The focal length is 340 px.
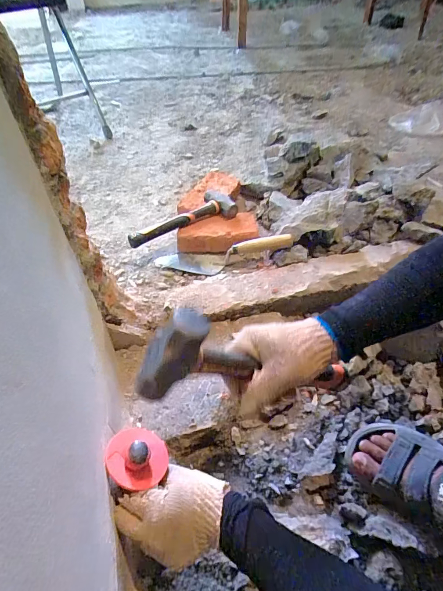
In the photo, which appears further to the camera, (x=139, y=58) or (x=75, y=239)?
(x=139, y=58)

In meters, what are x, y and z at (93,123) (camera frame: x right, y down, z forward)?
(-0.537, -0.722, 1.422)

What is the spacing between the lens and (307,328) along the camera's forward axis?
39.2 centimetres

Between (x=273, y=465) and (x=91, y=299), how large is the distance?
0.409 meters

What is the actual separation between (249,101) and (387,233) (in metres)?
1.094

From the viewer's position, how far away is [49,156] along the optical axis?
0.406 meters

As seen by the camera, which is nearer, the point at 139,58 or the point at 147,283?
the point at 147,283

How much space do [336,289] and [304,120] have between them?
0.979 meters

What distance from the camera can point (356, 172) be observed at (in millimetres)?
975

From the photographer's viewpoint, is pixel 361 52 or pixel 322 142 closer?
pixel 322 142

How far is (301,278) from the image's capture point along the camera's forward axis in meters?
0.759

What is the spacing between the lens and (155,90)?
1665mm

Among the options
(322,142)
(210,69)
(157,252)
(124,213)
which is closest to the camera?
(157,252)

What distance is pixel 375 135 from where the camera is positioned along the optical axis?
1309 millimetres

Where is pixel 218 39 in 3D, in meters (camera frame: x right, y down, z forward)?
(-0.022, -1.694, 2.255)

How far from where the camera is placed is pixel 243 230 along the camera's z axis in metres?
0.849

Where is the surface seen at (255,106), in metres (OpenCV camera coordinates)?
(0.156, -0.866, 1.571)

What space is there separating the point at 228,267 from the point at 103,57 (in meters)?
1.890

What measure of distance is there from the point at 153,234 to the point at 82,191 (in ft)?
1.343

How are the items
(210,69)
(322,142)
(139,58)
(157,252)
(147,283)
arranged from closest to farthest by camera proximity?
(147,283) → (157,252) → (322,142) → (210,69) → (139,58)

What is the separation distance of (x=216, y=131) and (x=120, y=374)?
111.3cm

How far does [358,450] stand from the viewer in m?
0.562

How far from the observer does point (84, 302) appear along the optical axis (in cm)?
48.1
